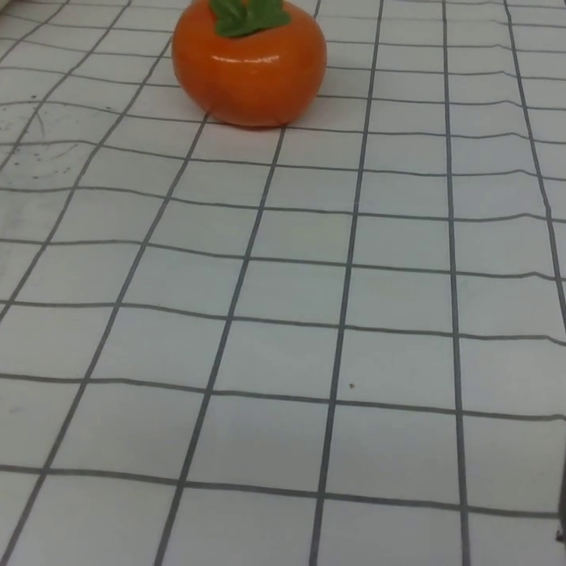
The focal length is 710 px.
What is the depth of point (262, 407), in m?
0.270
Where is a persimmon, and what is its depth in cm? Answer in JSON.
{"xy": [248, 67], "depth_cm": 37.5}
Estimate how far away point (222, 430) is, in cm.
26.2
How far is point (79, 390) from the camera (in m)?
0.274
